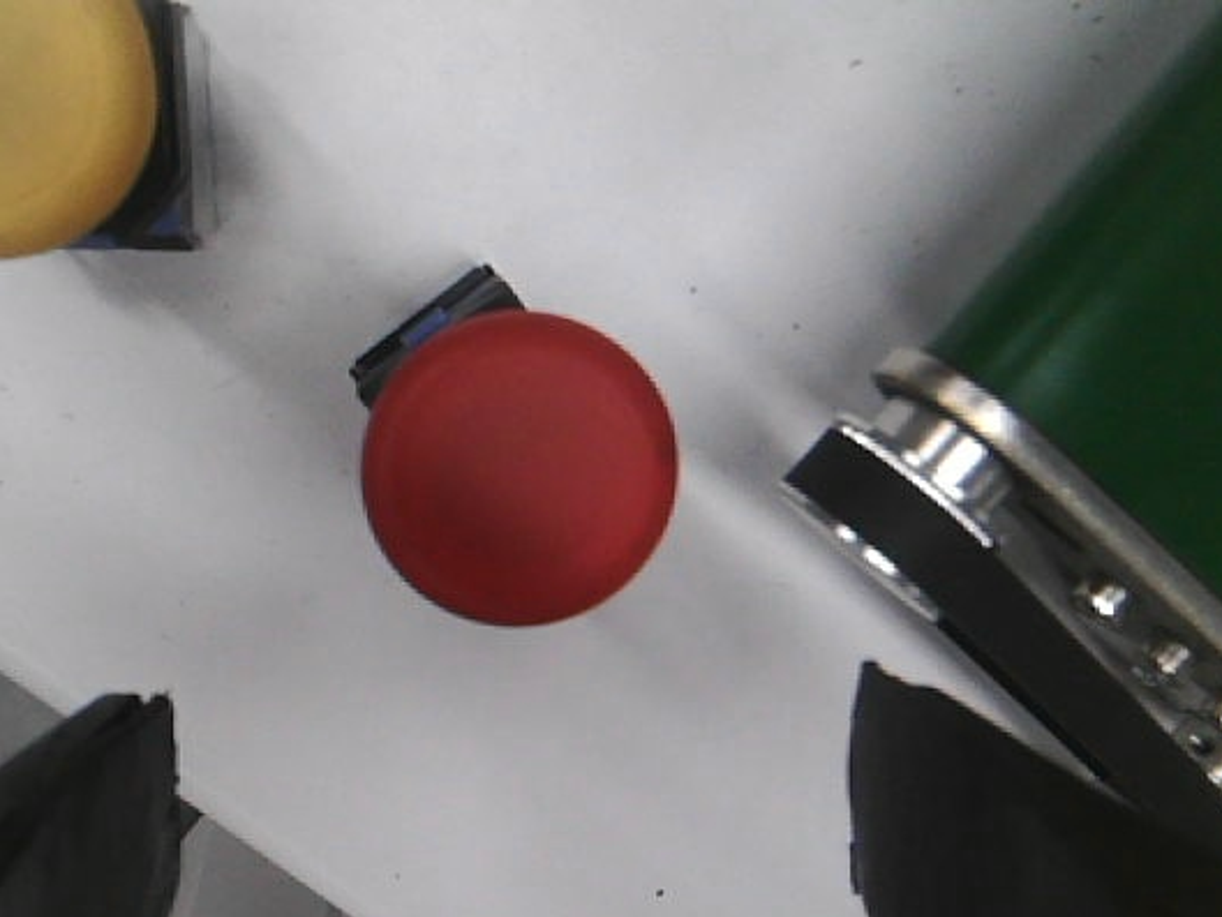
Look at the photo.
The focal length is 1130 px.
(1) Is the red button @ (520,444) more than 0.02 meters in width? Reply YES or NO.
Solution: YES.
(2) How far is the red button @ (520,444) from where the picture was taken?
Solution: It's roughly 0.133 meters from the lens.
